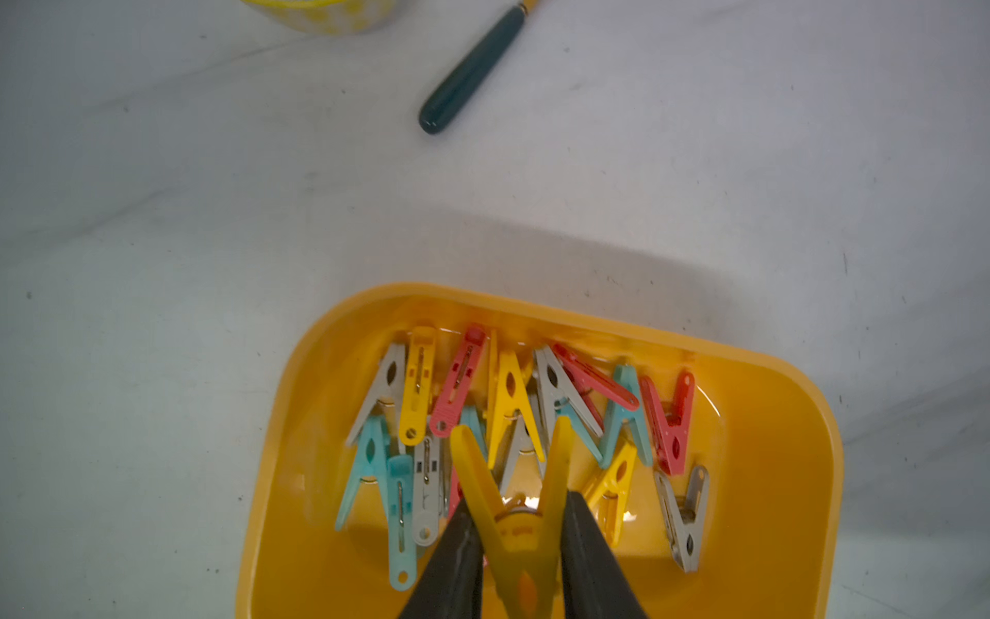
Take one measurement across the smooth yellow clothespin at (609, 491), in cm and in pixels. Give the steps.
True size ≈ 2.3 cm
Endpoints: (586, 486), (628, 495)
Apparent size = √((628 − 586)² + (495 − 486)²) = 43 px
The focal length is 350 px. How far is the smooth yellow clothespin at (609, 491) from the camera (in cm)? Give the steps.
Depth = focal length × true size ÷ apparent size = 350 × 2.3 ÷ 43 = 18.7 cm
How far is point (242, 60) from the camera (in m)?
0.184
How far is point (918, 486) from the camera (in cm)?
23.8
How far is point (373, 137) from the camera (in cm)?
19.2
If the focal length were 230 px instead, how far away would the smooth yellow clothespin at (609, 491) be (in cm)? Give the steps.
Depth = focal length × true size ÷ apparent size = 230 × 2.3 ÷ 43 = 12.3 cm
